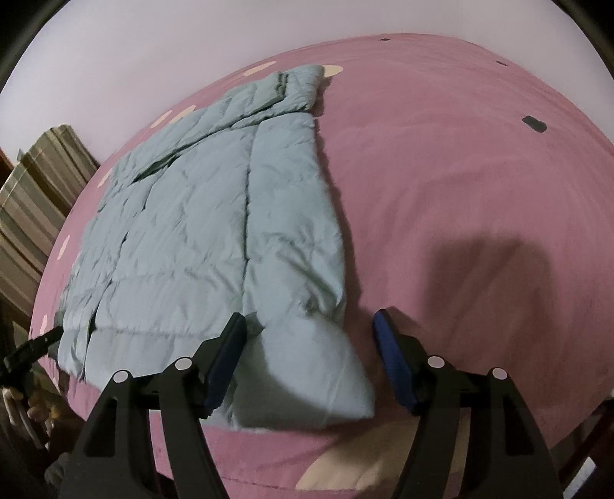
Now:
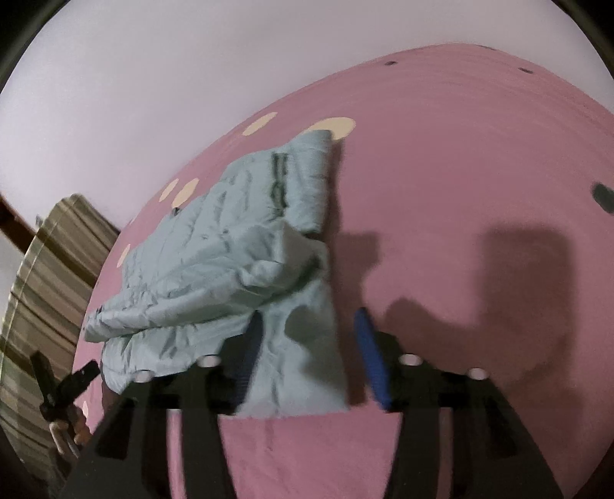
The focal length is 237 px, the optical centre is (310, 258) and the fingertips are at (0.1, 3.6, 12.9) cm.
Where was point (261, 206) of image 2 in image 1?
[266, 95]
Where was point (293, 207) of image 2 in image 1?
[291, 95]
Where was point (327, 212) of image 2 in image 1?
[314, 106]
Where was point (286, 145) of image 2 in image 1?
[288, 70]
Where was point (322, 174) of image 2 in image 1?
[314, 84]
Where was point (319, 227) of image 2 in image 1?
[309, 106]
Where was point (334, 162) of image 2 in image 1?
[323, 86]
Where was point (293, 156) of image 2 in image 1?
[294, 74]
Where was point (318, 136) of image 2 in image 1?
[314, 67]
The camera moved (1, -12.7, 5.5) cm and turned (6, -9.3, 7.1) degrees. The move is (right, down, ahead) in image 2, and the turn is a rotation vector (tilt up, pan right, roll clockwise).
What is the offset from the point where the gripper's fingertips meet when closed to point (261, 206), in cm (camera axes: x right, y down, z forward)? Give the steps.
Match in image 1: (266, 95)
Lens distortion: too large to triangulate
Depth by eye ≈ 22.3 cm
Right of the camera ≈ -4.8 cm
Down from the camera ≈ -5.0 cm
From the fingertips = (right, down, depth) - fingertips = (-4.8, -5.0, 22.3) - (0.1, 3.6, 12.9) = (-4.9, -8.6, 9.4) cm
Between the fingers? no
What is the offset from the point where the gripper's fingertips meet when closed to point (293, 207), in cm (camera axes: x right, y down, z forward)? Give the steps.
Match in image 1: (291, 95)
Lens distortion: too large to triangulate
Depth by eye ≈ 20.9 cm
Right of the camera = (x - centre x) × depth / focal length = (293 - 310) × 20.9 / 237 = -1.5 cm
Down from the camera = (y - centre y) × depth / focal length = (207 - 258) × 20.9 / 237 = -4.5 cm
From the fingertips = (right, down, depth) - fingertips = (-1.5, -4.5, 20.9) - (0.1, 3.6, 12.9) = (-1.6, -8.1, 8.0) cm
Between the fingers? no
